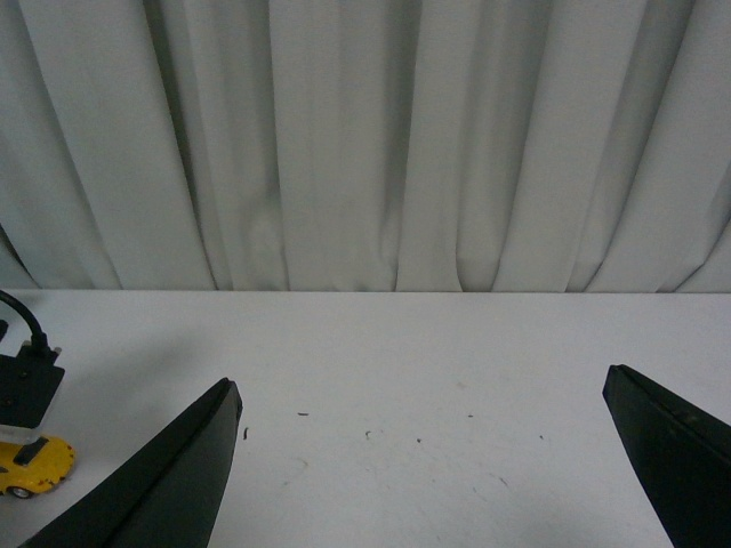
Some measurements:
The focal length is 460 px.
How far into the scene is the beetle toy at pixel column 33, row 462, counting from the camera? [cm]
34.3 centimeters
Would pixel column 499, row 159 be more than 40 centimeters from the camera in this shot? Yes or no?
Yes
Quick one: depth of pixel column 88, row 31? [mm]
429 millimeters
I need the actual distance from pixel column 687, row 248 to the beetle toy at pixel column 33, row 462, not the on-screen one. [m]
0.698 meters
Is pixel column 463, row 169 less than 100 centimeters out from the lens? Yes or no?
Yes
